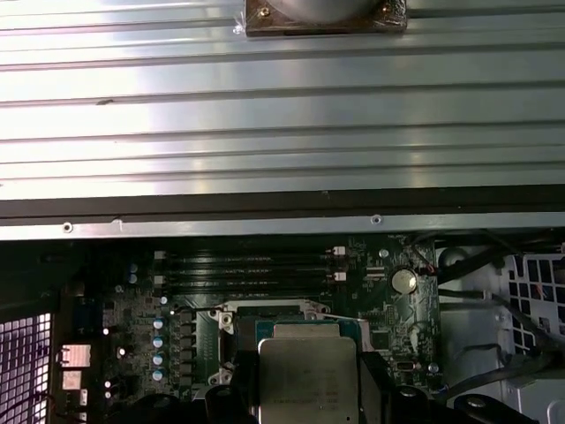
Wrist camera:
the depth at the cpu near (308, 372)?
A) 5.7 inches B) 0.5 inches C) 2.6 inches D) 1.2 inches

A

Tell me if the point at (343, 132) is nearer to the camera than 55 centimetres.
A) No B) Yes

B

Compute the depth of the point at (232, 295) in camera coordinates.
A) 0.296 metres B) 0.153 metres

A

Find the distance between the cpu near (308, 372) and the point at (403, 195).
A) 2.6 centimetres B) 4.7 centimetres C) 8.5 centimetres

C

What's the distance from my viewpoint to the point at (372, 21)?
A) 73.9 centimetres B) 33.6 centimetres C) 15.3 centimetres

B

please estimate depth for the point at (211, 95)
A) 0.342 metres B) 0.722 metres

A

